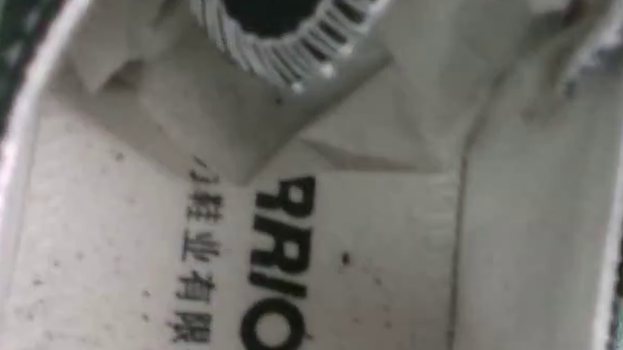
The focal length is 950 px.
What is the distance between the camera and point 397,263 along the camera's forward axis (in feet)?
0.446

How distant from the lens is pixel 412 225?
13.7cm

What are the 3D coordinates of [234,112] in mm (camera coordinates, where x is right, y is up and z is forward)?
(-10, 9, 134)

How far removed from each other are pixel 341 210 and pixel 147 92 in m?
0.031

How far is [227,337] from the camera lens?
0.426 feet

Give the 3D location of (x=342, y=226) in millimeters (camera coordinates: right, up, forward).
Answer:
(4, -7, 136)

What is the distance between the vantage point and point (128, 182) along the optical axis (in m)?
0.132

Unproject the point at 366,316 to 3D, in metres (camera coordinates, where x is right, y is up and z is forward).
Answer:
(0.008, -0.020, 0.133)

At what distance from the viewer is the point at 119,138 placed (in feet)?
0.437

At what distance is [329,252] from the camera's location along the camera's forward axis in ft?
0.442

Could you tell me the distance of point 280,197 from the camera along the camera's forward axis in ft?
0.444

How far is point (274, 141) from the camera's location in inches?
5.34

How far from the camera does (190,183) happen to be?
0.134 metres
